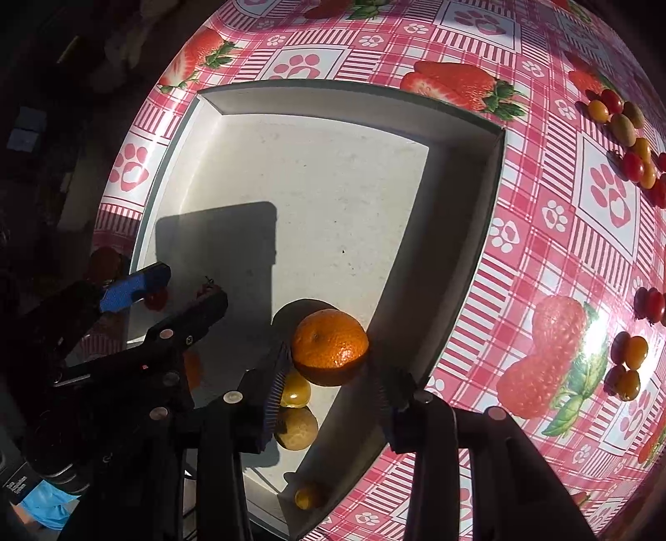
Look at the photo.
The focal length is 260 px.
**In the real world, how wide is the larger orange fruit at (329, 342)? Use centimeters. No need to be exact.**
3 centimeters.

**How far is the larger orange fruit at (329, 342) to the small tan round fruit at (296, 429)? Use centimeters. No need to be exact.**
6 centimeters.

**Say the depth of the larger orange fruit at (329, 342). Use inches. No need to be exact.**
4 inches.

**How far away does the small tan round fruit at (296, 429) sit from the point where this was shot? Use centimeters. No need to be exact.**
13 centimeters.

